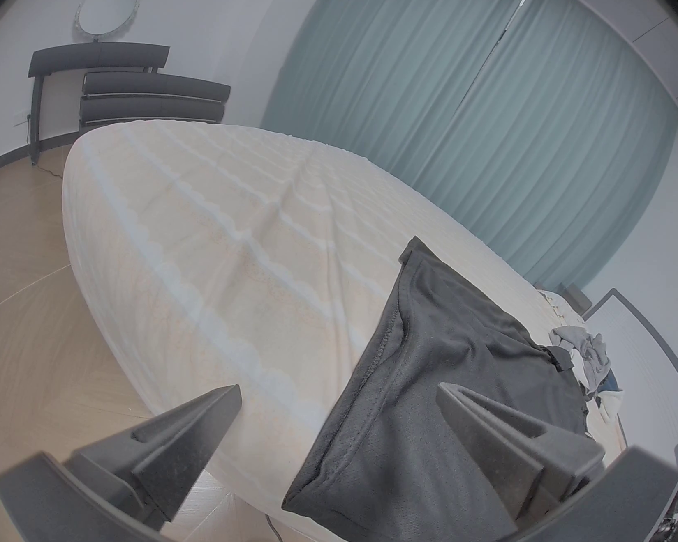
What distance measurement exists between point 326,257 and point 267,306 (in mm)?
95

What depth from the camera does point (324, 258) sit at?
227 millimetres

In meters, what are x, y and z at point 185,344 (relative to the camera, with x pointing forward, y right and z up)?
(0.109, -0.094, -0.044)

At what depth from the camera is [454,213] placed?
4.972ft

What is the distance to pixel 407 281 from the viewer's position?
258mm

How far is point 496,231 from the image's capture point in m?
1.407

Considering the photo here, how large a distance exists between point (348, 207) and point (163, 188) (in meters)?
0.286

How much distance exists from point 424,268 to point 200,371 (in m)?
0.267

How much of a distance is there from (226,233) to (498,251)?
1.858m

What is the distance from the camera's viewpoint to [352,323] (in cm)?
17.5

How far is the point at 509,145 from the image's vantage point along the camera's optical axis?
45.33 inches

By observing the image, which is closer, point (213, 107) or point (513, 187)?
point (513, 187)

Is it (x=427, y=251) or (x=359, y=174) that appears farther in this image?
(x=359, y=174)

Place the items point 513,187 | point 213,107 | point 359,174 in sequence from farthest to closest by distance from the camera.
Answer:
point 213,107, point 513,187, point 359,174

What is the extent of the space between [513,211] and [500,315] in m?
1.481

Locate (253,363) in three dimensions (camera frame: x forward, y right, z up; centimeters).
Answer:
(11.7, -5.2, -5.6)

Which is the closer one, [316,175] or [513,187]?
[316,175]

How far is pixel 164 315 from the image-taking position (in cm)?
11.4

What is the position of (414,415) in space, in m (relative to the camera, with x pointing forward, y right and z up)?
(0.127, 0.054, -0.102)

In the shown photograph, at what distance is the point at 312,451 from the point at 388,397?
60 mm

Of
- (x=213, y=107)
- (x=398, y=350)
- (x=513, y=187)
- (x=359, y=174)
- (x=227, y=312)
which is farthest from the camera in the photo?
(x=213, y=107)

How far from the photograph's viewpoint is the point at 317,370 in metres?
0.131

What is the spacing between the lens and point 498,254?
4.776ft
